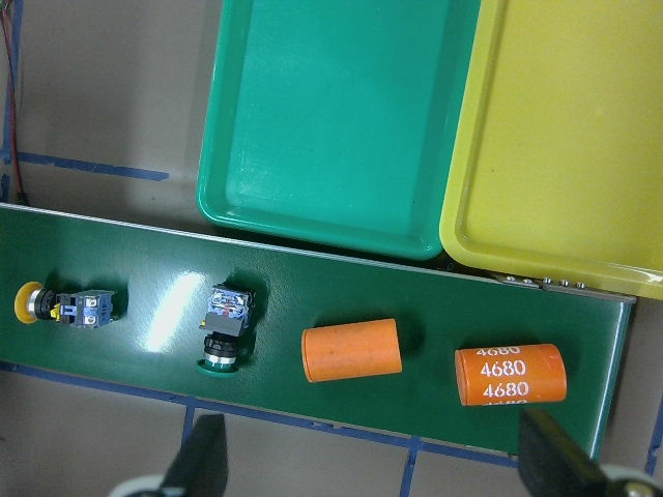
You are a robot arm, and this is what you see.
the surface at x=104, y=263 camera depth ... 17 in
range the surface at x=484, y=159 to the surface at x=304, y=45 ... 8 in
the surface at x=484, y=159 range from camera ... 19 in
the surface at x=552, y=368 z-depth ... 16 in
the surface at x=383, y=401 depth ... 17 in
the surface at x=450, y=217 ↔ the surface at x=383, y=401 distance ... 7 in
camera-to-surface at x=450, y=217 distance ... 18 in
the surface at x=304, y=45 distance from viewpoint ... 19 in
